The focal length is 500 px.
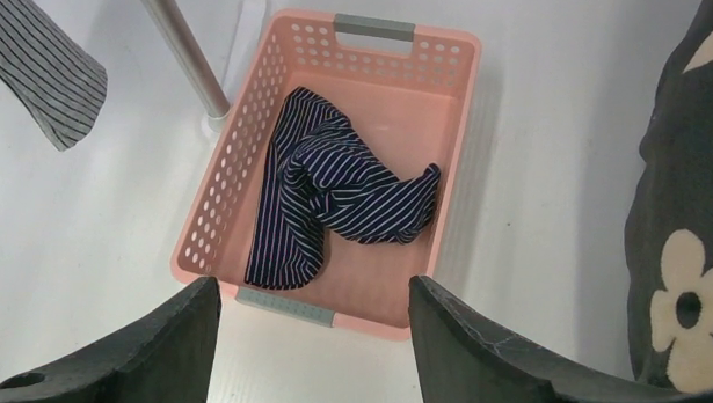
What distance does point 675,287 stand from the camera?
0.32 metres

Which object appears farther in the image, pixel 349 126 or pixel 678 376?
pixel 349 126

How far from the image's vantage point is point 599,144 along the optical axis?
0.52 metres

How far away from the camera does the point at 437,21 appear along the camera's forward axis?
602 millimetres

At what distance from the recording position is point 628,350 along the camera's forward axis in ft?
1.43

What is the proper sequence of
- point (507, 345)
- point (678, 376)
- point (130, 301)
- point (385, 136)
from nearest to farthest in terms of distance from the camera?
point (507, 345)
point (678, 376)
point (130, 301)
point (385, 136)

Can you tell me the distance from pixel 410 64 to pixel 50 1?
0.50 metres

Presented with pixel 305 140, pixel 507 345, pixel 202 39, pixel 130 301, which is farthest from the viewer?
pixel 202 39

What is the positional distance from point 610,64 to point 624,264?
0.740ft

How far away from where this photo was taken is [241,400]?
43.1 centimetres

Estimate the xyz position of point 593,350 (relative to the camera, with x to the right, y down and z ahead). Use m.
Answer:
(0.201, 0.128, 0.437)

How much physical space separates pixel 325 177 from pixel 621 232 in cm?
28.6

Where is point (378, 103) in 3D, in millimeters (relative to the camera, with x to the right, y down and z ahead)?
(22, -106, 555)

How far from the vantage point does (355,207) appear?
41.3cm

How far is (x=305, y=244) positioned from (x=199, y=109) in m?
0.23

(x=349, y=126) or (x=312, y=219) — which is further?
(x=349, y=126)

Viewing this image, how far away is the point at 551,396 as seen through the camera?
0.06m

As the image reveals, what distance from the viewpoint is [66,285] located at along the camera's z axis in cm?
48.2

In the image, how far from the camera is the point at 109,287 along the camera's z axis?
1.574 ft

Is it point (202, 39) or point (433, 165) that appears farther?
point (202, 39)

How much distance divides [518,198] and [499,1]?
0.833ft

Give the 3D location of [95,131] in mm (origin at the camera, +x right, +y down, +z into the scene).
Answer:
(-303, -81, 561)

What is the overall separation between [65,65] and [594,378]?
0.31m
